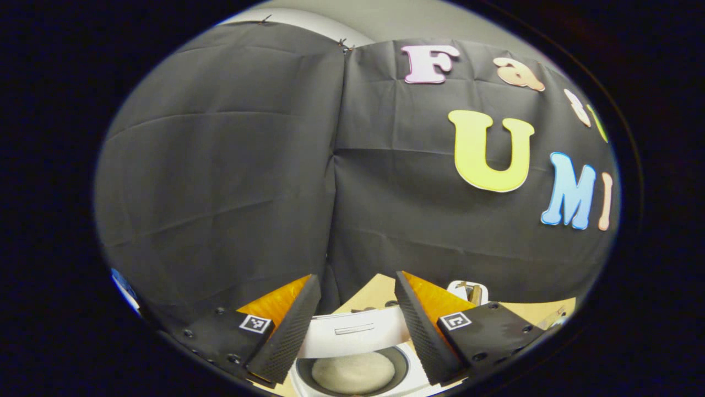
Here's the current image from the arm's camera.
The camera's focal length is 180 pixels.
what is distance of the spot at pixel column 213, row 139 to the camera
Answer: ~45.3cm
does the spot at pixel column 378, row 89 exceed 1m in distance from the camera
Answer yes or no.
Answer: no
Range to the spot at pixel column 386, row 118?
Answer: ~68.4cm
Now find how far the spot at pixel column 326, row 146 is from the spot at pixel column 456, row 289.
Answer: ~84.3cm
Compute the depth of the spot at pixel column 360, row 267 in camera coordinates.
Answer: ~90.7cm
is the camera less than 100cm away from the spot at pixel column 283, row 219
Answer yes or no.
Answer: yes
